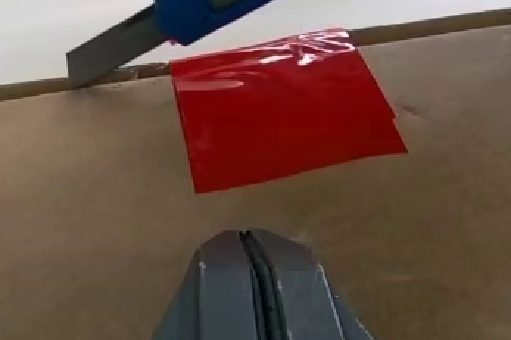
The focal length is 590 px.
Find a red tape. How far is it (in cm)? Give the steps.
Position in the image: (296, 105)
Opposite edges: (182, 129), (378, 88)
Span in pixels = sqrt((378 - 182)^2 + (129 - 88)^2) = 200 px
True span: about 4.8 cm
Depth = focal length * true span / span in pixels = 590 * 4.8 / 200 = 14.2 cm
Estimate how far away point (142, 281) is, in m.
0.108
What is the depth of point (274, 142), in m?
0.129
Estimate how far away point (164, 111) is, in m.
0.137
